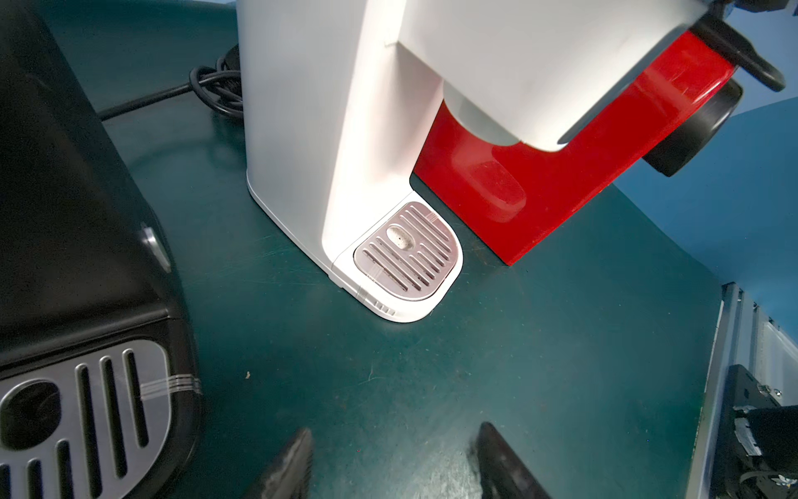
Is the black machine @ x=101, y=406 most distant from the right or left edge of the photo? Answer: right
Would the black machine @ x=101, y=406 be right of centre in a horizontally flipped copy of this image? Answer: yes
